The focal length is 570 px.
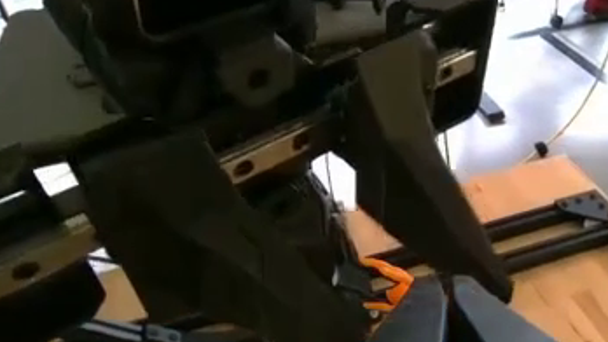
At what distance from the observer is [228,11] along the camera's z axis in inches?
6.37

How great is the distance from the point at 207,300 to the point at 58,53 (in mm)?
1099

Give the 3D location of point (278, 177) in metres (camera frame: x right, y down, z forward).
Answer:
(-0.007, 0.002, 0.184)

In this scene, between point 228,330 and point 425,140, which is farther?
point 228,330

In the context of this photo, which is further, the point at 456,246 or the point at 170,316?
the point at 170,316

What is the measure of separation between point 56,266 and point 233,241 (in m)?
0.048

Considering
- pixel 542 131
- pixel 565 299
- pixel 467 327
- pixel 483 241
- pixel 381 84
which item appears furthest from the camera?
pixel 542 131

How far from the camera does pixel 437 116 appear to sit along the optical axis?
220 mm

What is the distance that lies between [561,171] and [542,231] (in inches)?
5.20

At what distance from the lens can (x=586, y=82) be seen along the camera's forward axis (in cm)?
256.9

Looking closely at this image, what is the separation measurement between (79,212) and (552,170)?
71.9 cm

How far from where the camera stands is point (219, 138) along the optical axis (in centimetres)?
16.7

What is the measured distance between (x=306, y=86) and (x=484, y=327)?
0.114 m

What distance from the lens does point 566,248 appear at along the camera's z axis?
62.6 cm

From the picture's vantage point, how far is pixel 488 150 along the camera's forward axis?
225.0 cm

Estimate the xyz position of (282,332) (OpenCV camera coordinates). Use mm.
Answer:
(-5, 38, 135)

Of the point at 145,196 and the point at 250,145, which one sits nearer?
the point at 145,196

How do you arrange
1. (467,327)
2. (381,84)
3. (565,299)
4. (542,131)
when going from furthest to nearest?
(542,131), (565,299), (381,84), (467,327)

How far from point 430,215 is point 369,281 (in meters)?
0.484

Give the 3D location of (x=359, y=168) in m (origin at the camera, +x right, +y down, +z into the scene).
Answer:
(0.018, -0.001, 0.184)

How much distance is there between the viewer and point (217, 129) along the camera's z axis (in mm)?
166

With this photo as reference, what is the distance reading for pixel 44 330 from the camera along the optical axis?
0.547ft

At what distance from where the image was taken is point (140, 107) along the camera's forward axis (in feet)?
0.540
